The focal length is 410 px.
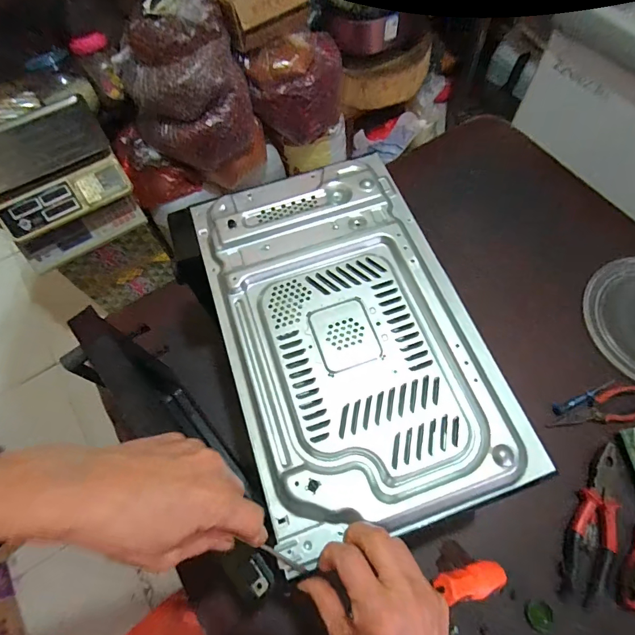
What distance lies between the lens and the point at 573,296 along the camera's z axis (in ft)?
2.337

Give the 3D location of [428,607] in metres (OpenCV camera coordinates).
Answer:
(0.081, 0.213, 0.303)

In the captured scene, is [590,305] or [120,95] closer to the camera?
[590,305]

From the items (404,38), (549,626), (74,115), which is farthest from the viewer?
(404,38)

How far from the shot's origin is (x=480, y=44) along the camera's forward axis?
1643 mm

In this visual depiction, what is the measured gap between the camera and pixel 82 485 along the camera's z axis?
25.2 centimetres

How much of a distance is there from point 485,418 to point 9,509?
14.32 inches

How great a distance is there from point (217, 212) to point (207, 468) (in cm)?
33.0

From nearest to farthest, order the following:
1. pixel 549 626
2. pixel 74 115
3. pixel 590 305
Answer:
1. pixel 549 626
2. pixel 590 305
3. pixel 74 115

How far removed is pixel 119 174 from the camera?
3.697 ft

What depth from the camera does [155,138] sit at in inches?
46.47

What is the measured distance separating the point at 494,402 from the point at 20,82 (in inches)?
65.70

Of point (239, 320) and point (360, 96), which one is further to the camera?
point (360, 96)

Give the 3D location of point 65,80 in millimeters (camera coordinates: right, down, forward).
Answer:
(-767, -721, 1256)

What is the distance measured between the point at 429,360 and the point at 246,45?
1.111m

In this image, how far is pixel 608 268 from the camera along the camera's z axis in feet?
2.331

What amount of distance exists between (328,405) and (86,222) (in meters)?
1.073

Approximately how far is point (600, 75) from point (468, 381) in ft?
3.718

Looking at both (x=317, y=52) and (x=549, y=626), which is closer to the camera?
(x=549, y=626)

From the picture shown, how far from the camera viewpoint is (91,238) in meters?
1.214

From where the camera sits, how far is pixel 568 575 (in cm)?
53.3

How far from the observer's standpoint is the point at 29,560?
3.953 feet

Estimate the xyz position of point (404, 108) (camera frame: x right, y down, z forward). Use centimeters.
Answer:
(32.1, -77.6, 152.8)
